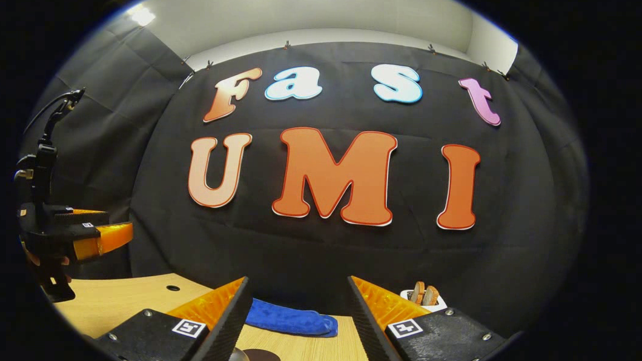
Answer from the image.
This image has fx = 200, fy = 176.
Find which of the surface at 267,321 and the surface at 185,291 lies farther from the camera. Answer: surface at 185,291
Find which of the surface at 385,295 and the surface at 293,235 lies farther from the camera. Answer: surface at 293,235
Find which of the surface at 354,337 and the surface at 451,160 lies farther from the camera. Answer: surface at 451,160
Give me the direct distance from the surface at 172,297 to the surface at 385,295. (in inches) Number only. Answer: 26.9
